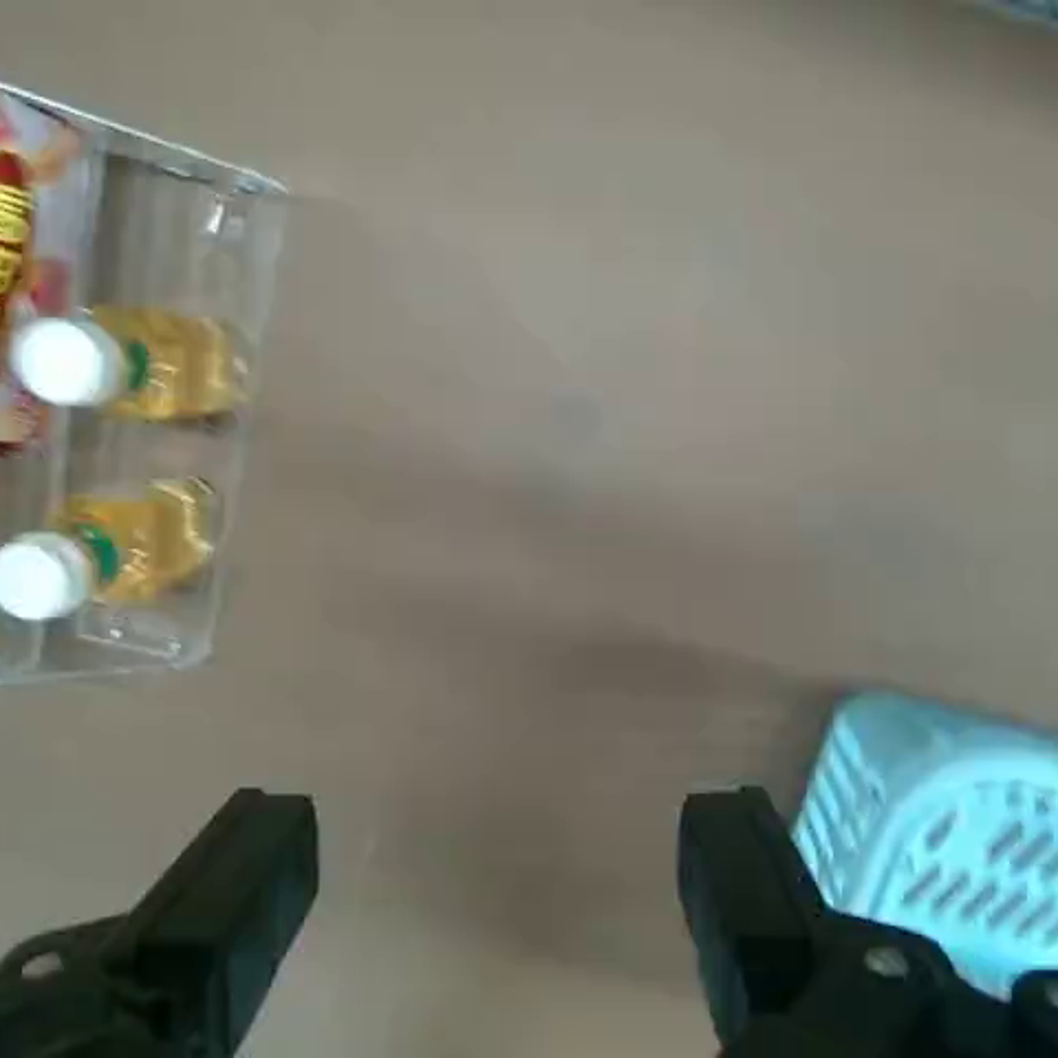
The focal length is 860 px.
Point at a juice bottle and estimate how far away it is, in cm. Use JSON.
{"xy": [113, 549], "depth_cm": 44.6}
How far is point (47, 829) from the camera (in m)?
0.602
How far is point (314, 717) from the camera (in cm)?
58.6
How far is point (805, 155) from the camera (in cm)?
51.8
